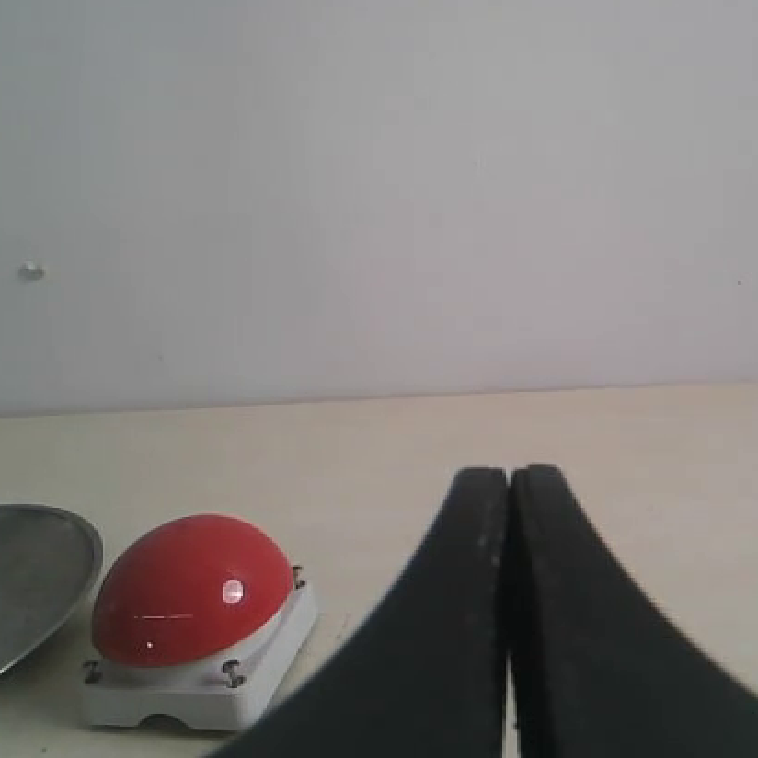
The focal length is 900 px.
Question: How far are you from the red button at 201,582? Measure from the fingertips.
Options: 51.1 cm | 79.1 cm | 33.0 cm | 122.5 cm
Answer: 33.0 cm

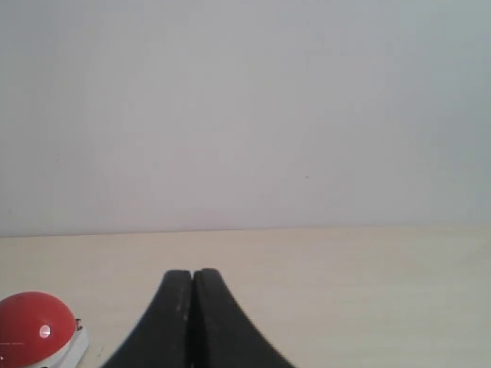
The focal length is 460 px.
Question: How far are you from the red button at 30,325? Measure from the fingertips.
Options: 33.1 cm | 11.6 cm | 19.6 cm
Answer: 33.1 cm

